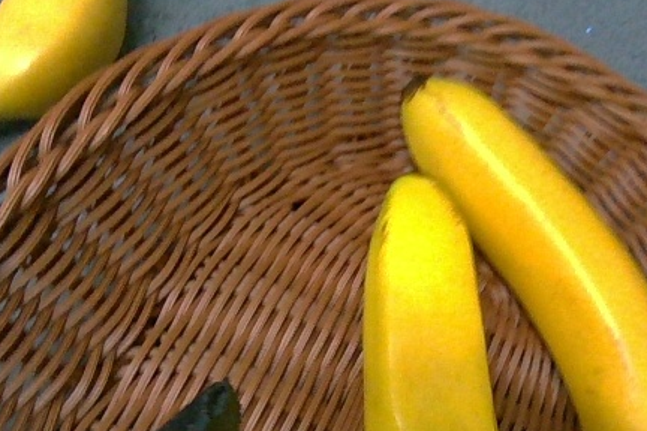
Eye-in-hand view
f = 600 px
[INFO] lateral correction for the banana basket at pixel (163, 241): left
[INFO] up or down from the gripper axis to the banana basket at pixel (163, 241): down
